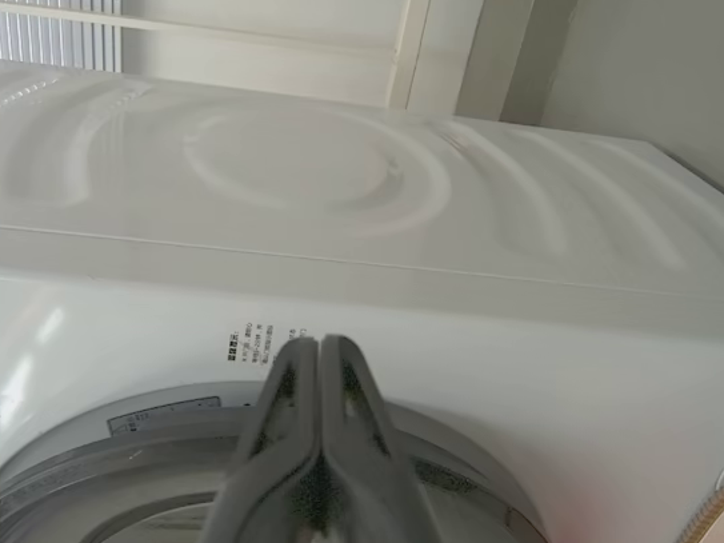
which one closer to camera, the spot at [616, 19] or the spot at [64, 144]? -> The spot at [64, 144].
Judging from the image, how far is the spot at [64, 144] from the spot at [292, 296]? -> 10.0 inches.
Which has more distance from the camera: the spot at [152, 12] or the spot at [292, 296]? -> The spot at [152, 12].
